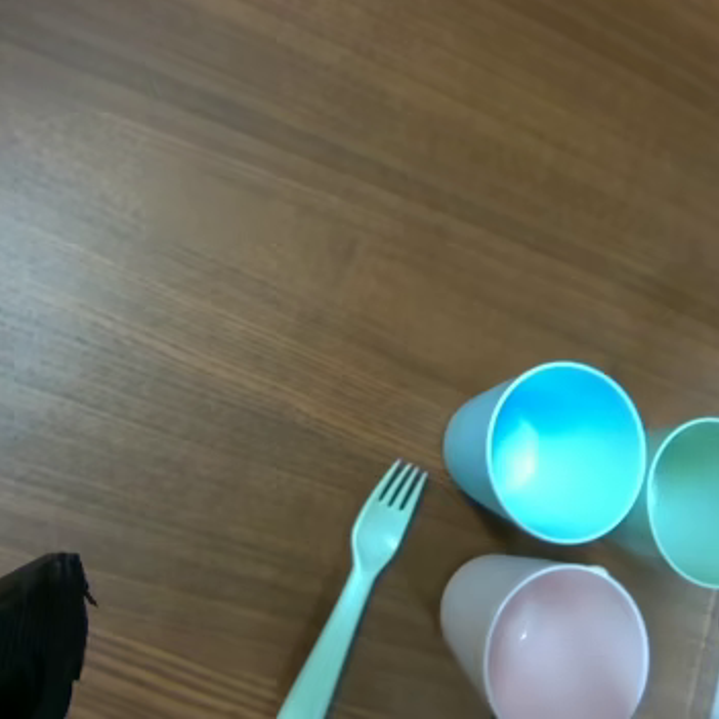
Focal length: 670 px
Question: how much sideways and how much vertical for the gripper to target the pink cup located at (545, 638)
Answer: 6.1 cm right / 17.0 cm down

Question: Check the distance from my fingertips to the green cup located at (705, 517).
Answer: Around 28.8 cm

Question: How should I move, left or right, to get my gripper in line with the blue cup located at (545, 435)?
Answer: Right

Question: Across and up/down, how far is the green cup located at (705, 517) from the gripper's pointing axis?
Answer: 15.0 cm right / 15.1 cm down

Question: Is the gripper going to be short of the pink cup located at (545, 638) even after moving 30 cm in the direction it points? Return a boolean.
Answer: False

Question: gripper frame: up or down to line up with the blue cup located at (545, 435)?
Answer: Down

